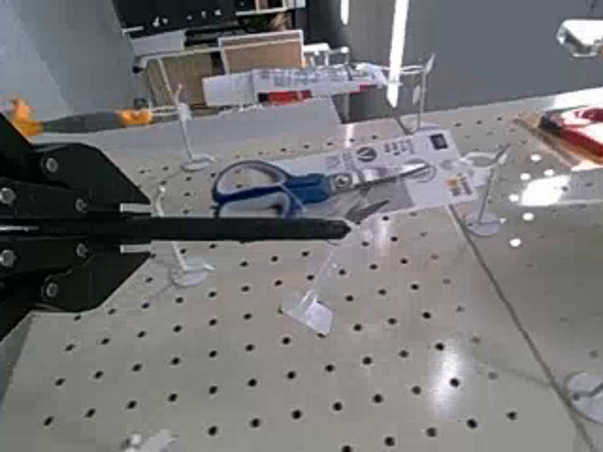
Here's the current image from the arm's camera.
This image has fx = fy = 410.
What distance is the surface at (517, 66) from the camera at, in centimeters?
225.1 cm.
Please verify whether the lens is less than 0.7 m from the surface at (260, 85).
Yep.
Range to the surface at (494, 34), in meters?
2.382 m.
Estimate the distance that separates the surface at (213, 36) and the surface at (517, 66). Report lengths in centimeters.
393.0 cm.
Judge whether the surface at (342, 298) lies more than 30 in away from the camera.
Nope.
